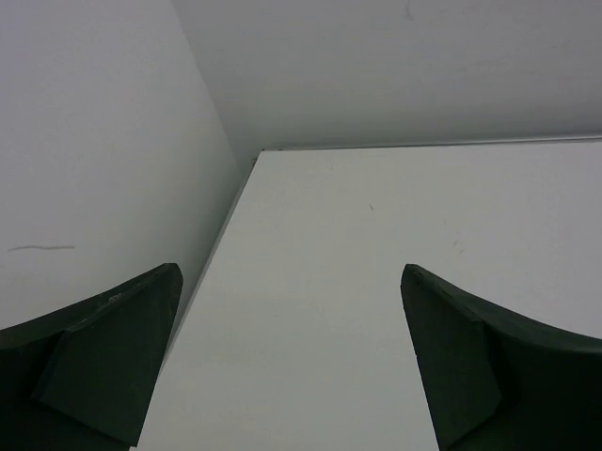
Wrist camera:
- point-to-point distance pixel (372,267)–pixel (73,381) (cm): 41.9
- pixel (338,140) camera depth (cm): 74.9
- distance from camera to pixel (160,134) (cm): 59.5
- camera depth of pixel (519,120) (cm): 63.8
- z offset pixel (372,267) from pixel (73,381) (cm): 39.4
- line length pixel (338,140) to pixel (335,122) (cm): 3.8
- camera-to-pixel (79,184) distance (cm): 45.2
